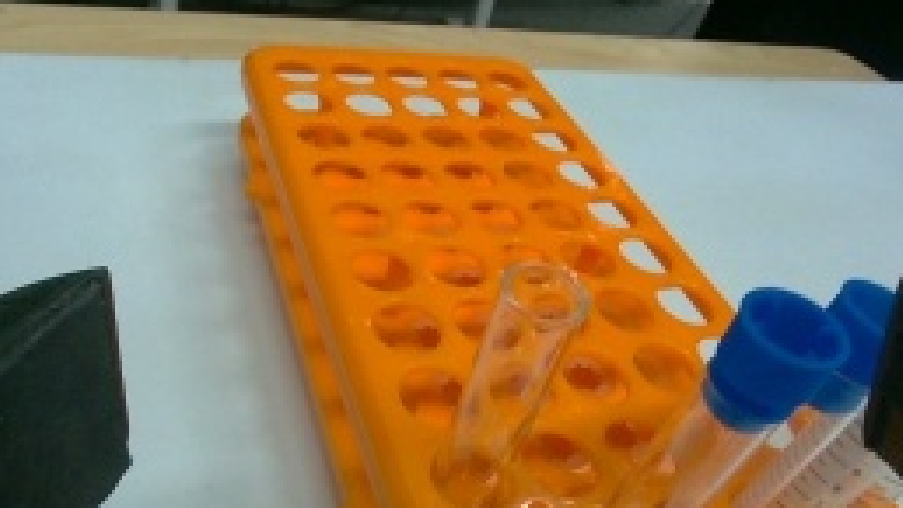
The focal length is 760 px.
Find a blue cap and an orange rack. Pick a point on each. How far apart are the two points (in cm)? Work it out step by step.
Blue cap: pixel (782, 348), depth ≈ 10.7 cm
Orange rack: pixel (432, 176), depth ≈ 25.4 cm
Offset in the image plane ≈ 6.4 cm
Depth offset = 25.4 - 10.7 = 14.7 cm
Distance = sqrt(offset in the image plane^2 + depth offset^2) = sqrt(6.4^2 + 14.7^2) = 16.0 cm
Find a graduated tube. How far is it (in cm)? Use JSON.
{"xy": [540, 313], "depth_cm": 13.0}
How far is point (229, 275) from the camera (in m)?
0.265
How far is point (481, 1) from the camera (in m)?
1.852
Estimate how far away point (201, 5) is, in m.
1.798
